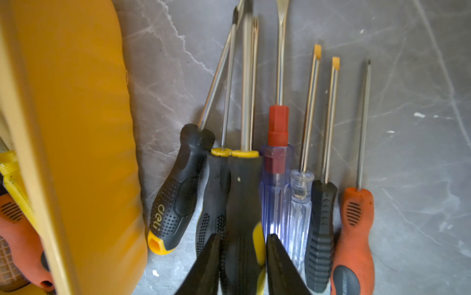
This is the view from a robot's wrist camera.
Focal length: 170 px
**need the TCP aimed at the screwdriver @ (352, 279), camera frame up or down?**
Down.

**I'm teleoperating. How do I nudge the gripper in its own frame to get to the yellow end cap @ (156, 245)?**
5.5 centimetres to the left, then 1.4 centimetres down, then 0.8 centimetres forward.

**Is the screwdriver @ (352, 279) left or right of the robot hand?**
Right.

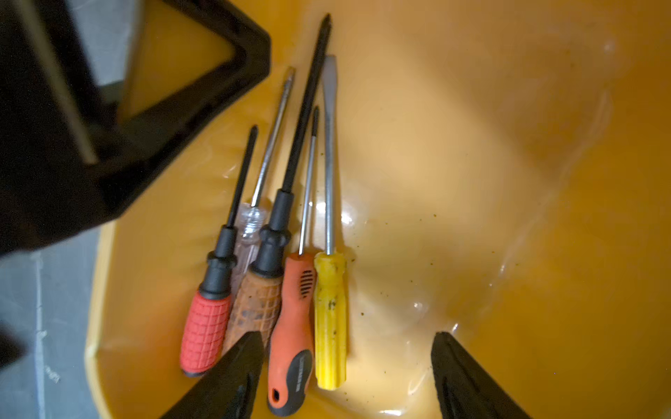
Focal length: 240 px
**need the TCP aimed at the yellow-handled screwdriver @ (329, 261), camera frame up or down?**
Up.

